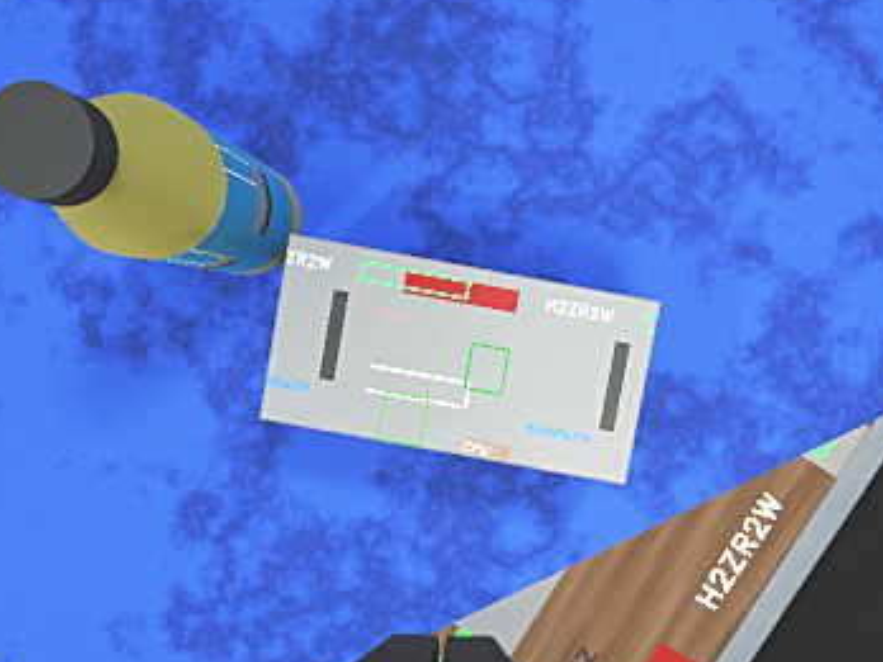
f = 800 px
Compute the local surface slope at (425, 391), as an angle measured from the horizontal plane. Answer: 0 degrees
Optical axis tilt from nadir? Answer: 5 degrees
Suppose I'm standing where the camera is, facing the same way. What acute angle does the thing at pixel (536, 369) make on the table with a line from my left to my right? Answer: 10 degrees
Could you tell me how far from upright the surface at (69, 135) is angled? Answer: 90 degrees
